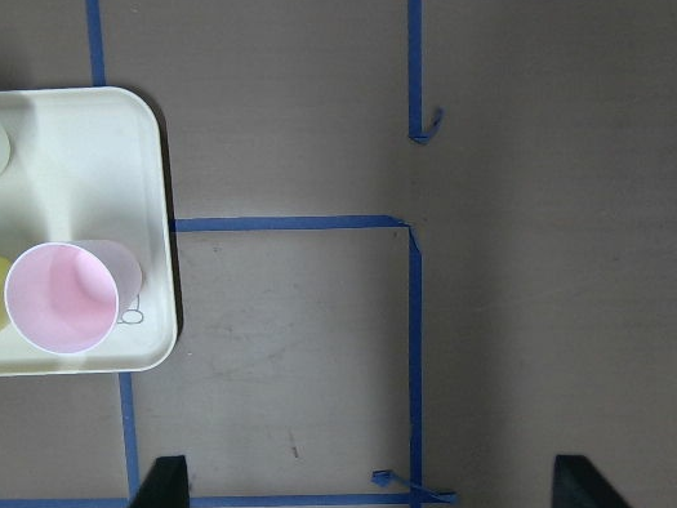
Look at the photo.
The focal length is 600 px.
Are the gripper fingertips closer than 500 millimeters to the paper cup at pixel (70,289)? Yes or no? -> Yes.
